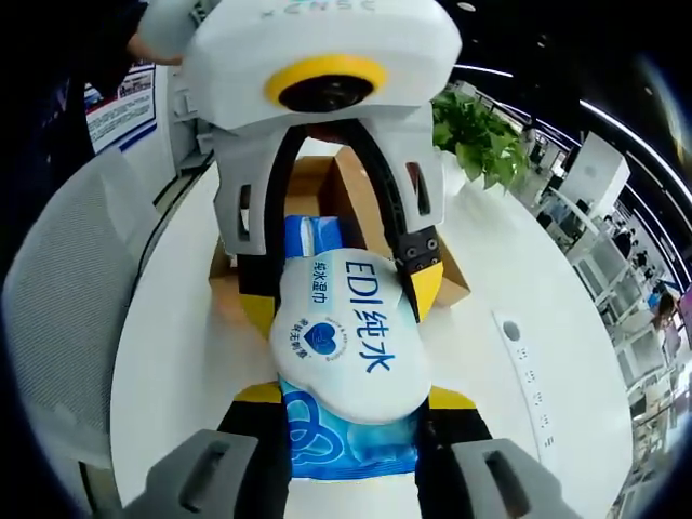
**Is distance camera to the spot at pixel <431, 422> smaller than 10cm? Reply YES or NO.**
YES

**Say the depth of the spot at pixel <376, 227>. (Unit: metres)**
about 0.266m

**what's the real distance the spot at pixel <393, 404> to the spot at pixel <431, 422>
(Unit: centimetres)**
about 1.7cm

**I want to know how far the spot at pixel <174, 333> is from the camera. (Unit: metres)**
about 0.208m

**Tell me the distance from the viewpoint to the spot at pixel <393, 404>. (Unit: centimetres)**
about 8.0cm

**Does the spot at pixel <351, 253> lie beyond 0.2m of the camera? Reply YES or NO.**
NO

